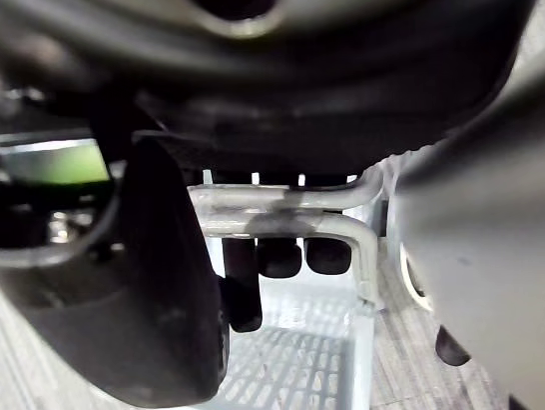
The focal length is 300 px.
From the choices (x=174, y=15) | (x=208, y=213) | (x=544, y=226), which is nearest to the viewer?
(x=174, y=15)

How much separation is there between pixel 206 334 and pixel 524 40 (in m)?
0.772

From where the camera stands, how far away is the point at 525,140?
7.2 centimetres

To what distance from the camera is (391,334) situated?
662 mm

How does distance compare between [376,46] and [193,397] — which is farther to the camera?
[193,397]

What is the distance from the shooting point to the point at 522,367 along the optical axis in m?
0.072

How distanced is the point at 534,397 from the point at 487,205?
0.163 feet

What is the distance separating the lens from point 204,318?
0.065 m

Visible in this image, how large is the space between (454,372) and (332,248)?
0.727m

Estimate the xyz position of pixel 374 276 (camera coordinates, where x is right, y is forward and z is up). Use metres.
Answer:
(0.040, 0.115, -0.028)

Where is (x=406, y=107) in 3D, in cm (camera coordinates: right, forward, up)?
(2.4, 5.3, 1.7)

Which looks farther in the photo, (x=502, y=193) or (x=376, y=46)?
(x=502, y=193)

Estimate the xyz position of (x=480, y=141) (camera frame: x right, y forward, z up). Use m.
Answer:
(0.058, 0.082, 0.018)

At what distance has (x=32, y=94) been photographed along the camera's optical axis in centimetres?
4.6

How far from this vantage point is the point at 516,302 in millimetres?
71

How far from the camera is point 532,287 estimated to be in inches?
2.64

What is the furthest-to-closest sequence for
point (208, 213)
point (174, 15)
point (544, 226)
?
1. point (208, 213)
2. point (544, 226)
3. point (174, 15)

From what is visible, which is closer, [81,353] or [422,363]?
[81,353]

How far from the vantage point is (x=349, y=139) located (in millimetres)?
61

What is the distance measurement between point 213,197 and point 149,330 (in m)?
0.042

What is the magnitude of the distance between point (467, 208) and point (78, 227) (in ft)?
0.287

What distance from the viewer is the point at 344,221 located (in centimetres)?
9.1
